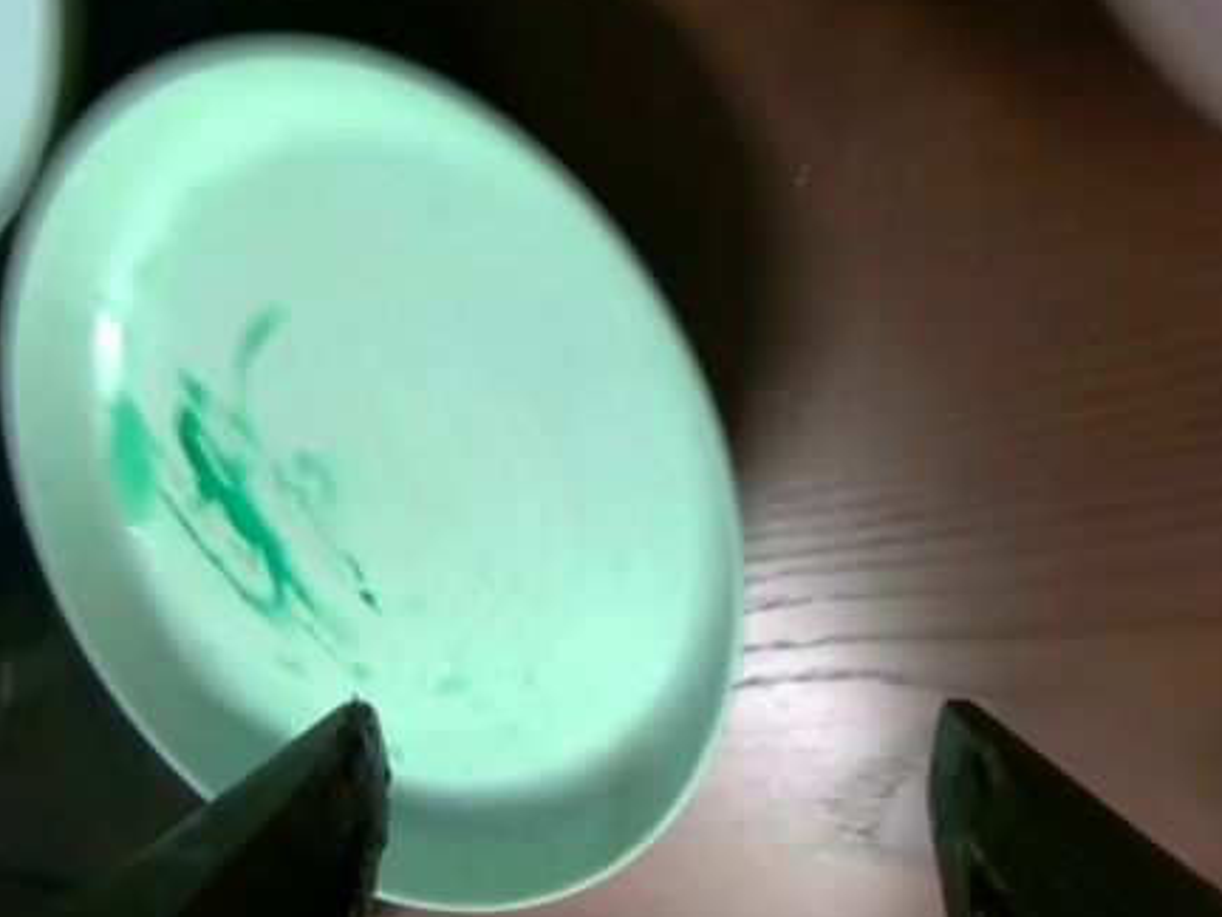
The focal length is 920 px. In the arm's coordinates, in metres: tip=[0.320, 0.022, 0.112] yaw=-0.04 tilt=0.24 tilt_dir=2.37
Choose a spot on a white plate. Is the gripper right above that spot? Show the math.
White plate: at (366, 437)
Where the gripper would land: (742, 458)
Gap right in the image ≈ -0.086 m
Gap up in the image ≈ 0.004 m
Image right, in the arm's axes = (cos(yaw), sin(yaw)) = (cos(-0.04), sin(-0.04)) = (0.999, -0.040)
Image up, in the arm's axes = (-sin(yaw), cos(yaw)) = (0.040, 0.999)
Move = gap right * image right + gap up * image up = -0.086 * (0.999, -0.040) + 0.004 * (0.040, 0.999) = (-0.086, 0.007) m
Target = tip + move = (0.320, 0.022) + (-0.086, 0.007) = (0.234, 0.029) m
Distance to move = sqrt((-0.086)^2 + 0.007^2) = 0.086 m
Lined up (within 0.02 m)? 0.086 >= 0.02, so no
